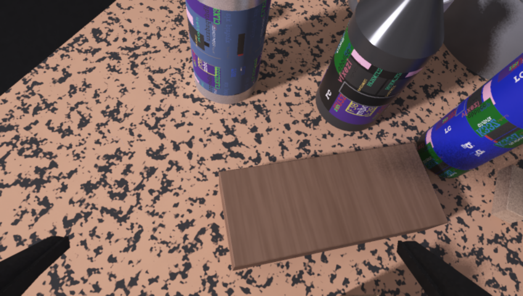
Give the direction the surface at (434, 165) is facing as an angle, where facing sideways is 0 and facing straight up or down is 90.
~0 degrees
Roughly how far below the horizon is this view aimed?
~64 degrees
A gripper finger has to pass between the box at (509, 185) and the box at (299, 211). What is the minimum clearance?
~7 cm
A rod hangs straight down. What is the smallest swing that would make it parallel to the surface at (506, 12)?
~1 degree
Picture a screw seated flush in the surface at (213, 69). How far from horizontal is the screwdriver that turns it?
~0 degrees
